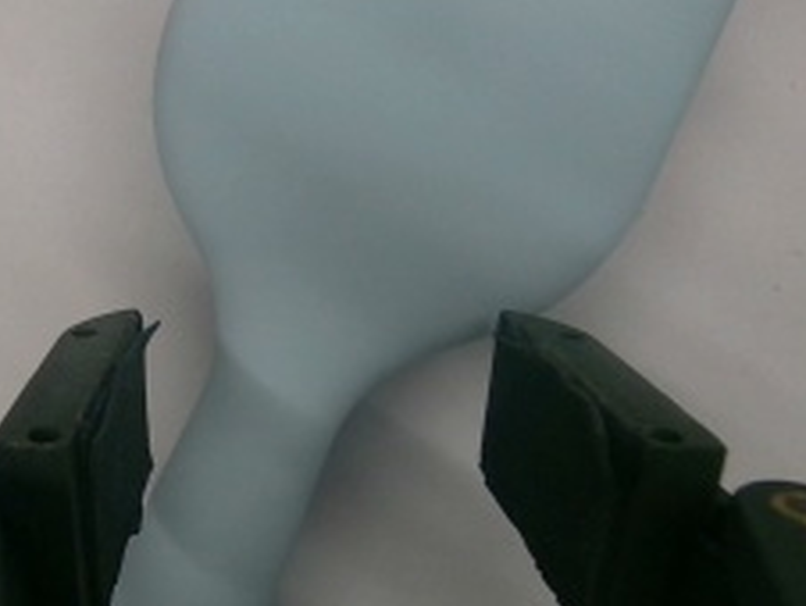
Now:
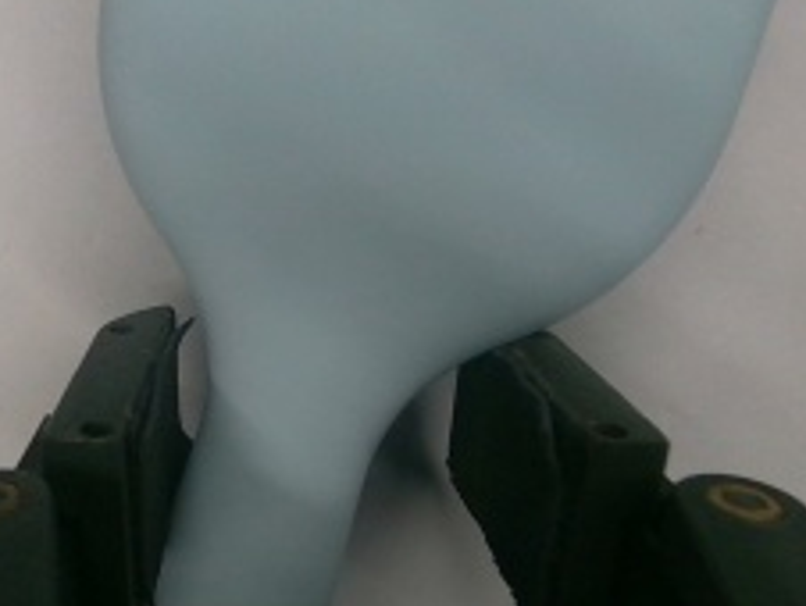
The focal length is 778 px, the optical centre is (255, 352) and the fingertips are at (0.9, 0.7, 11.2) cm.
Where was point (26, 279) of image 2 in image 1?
[69, 260]
